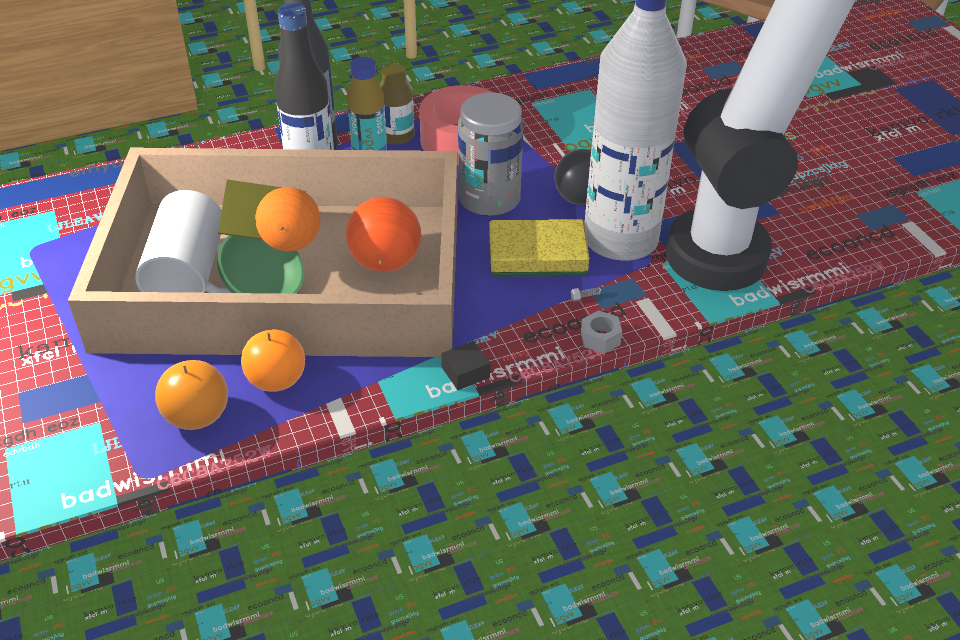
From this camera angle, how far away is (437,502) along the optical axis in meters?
1.759

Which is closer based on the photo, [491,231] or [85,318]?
[85,318]

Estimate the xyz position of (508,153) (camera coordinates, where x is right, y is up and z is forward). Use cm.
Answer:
(3.2, 18.9, 123.4)

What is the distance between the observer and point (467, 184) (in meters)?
1.271

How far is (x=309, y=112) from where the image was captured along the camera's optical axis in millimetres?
1242

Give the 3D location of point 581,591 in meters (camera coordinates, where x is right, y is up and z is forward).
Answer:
(0.153, -0.410, 1.644)

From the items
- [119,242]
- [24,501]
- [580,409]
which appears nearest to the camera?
[24,501]

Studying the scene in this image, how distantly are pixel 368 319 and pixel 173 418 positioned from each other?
8.31 inches

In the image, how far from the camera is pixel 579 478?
70.73 inches

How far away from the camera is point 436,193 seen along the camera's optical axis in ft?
4.231

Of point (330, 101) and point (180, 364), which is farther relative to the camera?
point (330, 101)

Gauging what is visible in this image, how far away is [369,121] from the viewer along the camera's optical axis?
1309 mm

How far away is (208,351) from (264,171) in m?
0.253

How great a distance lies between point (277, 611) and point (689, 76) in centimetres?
98.1

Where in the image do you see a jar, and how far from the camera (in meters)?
[490,154], 1.228 meters

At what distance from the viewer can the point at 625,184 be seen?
116.7 centimetres

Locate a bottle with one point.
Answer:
[366,107]

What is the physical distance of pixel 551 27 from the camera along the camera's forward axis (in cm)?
285.8

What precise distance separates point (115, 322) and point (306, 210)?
0.223 m
